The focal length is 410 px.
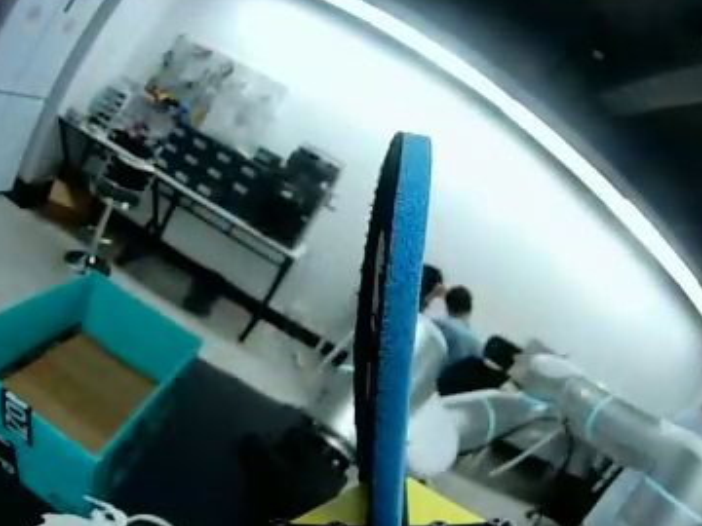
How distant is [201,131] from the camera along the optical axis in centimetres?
271.9

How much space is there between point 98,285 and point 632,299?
4088mm

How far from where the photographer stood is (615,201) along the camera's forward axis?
2.763 m

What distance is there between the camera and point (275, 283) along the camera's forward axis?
3258mm

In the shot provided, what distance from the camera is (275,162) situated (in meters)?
2.784

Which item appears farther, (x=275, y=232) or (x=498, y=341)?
(x=275, y=232)

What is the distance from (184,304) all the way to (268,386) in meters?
0.890

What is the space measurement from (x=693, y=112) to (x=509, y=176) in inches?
64.63

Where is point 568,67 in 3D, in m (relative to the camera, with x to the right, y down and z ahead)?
(1.625, -1.616, 2.654)

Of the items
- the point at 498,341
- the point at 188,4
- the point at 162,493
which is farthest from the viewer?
the point at 188,4

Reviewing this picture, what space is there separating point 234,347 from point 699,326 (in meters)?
4.656

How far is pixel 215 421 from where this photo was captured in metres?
0.790

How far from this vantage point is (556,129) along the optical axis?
8.485 feet

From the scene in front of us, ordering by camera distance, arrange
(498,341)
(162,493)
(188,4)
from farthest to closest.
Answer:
(188,4) → (498,341) → (162,493)

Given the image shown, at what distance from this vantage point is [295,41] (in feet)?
9.858

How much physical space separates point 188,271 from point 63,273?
1206mm

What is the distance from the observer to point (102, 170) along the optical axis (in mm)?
2161

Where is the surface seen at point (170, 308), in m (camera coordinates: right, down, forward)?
(-1.257, 0.279, 2.659)

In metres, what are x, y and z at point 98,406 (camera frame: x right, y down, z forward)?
(-0.464, 0.234, 0.610)

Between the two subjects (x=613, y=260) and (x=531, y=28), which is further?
(x=613, y=260)

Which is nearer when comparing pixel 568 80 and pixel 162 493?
pixel 162 493

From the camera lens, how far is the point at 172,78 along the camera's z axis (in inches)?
118.94

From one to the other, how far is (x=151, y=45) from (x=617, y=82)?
3680 millimetres
